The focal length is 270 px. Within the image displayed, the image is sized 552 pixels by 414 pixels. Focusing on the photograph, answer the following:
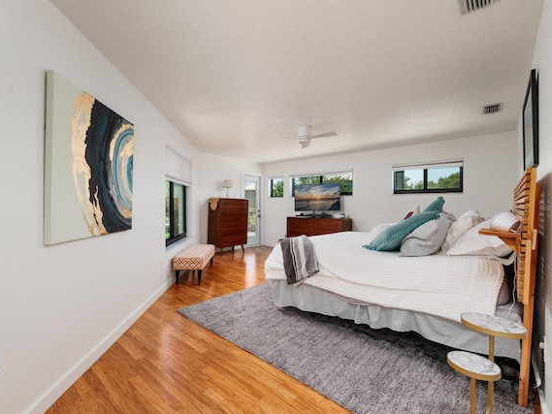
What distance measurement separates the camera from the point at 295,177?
22.5 feet

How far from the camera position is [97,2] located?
4.88 ft

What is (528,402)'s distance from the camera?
5.05ft

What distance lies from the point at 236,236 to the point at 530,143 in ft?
16.4

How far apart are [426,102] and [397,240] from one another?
1.75 m

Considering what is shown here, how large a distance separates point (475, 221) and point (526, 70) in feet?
4.49

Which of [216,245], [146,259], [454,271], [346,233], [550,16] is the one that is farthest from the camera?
[216,245]

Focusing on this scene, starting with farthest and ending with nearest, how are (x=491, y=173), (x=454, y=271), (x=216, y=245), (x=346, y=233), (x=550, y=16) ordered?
(x=216, y=245) → (x=491, y=173) → (x=346, y=233) → (x=454, y=271) → (x=550, y=16)

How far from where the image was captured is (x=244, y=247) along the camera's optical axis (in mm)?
6759

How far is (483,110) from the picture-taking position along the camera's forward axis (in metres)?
3.26

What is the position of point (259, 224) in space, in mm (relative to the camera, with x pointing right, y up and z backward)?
(-460, -479, -7266)

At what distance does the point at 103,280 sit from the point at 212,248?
8.43 ft

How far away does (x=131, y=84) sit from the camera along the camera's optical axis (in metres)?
2.49

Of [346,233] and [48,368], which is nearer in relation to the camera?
[48,368]

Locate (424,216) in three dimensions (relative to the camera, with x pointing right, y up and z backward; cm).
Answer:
(128, -8, -234)

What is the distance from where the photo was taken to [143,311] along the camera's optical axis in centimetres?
275

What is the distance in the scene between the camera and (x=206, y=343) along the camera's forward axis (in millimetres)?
2174

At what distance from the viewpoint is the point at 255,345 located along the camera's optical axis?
2129mm

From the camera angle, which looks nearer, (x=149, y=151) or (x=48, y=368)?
(x=48, y=368)

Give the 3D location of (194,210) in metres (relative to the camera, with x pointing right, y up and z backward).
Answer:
(-1.64, -0.08, -5.29)

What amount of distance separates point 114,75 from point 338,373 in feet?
9.40

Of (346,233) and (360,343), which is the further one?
(346,233)

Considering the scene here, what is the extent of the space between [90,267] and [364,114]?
3.31 metres
